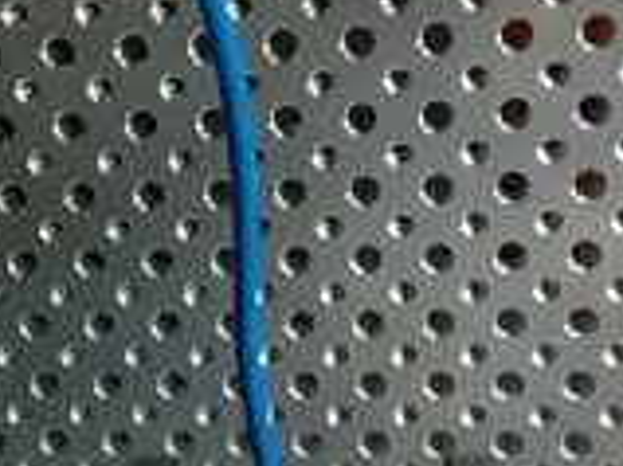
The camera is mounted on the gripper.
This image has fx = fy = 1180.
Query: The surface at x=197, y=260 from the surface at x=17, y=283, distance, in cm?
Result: 5.4
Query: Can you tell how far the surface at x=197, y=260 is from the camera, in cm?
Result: 33.6
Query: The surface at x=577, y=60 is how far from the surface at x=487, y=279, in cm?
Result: 6.5
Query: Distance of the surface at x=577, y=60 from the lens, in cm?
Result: 30.2
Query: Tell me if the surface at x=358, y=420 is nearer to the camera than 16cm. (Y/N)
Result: N
